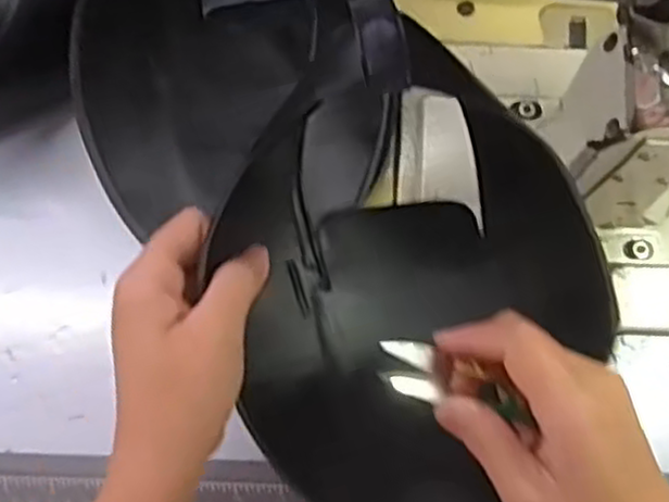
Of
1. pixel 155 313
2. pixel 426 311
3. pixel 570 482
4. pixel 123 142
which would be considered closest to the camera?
pixel 570 482

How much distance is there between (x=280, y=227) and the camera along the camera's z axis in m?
0.38

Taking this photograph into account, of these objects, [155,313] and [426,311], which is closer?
[155,313]

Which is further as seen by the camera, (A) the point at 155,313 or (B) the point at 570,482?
(A) the point at 155,313

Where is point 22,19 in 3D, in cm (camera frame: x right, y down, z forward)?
(-17.3, -13.0, 47.4)

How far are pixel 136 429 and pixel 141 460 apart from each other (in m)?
0.01

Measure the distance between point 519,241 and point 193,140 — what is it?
0.22m

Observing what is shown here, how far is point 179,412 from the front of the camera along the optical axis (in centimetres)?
32.7

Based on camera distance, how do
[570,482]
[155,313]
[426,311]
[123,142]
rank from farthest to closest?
1. [123,142]
2. [426,311]
3. [155,313]
4. [570,482]

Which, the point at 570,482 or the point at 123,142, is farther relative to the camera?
the point at 123,142

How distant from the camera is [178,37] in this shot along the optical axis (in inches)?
20.83

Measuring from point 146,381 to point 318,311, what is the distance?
0.295 feet

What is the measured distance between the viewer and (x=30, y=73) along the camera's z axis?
490 millimetres

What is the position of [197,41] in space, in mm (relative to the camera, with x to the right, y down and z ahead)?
(-86, -134, 527)

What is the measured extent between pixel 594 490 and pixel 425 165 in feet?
0.78

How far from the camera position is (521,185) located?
35.1cm

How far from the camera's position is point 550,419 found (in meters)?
0.30

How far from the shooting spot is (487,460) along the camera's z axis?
309 mm

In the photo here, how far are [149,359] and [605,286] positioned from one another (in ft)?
0.65

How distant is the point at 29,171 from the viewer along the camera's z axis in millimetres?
526

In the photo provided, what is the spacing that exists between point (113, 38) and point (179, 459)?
0.26m

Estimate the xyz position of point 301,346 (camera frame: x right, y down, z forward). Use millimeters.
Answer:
(-14, 45, 375)

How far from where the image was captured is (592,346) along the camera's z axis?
36.1cm
